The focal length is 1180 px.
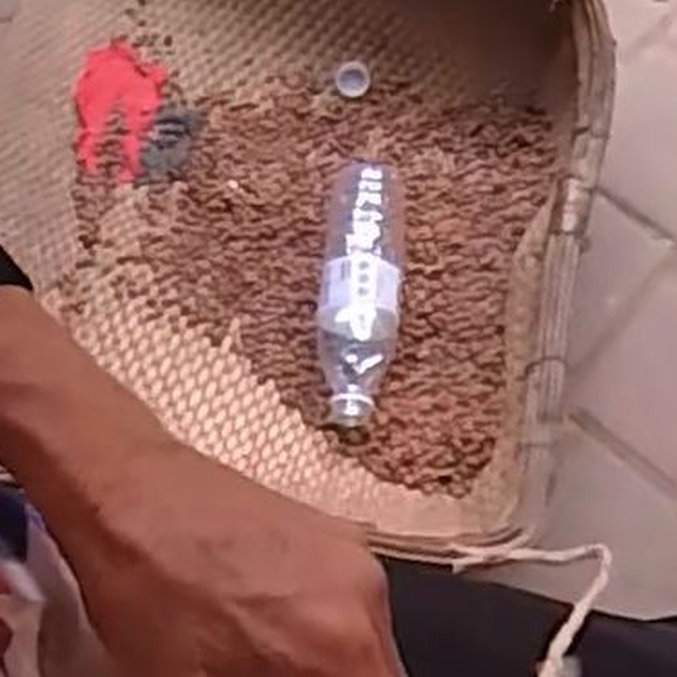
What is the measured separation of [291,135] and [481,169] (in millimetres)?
177

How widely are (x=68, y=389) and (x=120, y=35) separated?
0.823 meters

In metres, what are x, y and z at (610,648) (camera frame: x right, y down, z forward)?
(0.096, 0.108, 0.450)

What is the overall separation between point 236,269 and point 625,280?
0.348m

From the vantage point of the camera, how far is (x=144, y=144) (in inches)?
41.73

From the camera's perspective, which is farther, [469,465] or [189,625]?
[469,465]

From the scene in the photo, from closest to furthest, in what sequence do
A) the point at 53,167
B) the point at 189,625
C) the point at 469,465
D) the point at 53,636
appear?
the point at 189,625 < the point at 53,636 < the point at 469,465 < the point at 53,167

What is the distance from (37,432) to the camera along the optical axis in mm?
340

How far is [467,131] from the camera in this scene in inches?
43.10

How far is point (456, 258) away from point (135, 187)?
0.955 ft

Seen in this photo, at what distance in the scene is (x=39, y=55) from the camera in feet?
3.560

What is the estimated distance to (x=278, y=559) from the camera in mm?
347

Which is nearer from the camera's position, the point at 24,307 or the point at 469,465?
the point at 24,307

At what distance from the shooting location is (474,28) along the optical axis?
108.2 cm

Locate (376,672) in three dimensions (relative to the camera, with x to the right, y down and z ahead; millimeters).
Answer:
(10, 92, 347)

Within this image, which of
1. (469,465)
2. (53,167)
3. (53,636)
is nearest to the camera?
(53,636)

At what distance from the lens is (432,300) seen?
1020 mm

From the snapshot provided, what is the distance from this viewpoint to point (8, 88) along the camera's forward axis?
1065mm

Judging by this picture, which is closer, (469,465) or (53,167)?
(469,465)

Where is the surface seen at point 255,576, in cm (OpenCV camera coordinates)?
(-2.4, 6.6, 34.3)

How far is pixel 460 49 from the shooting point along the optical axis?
109.6 cm

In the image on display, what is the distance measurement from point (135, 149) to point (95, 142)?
3.8 cm
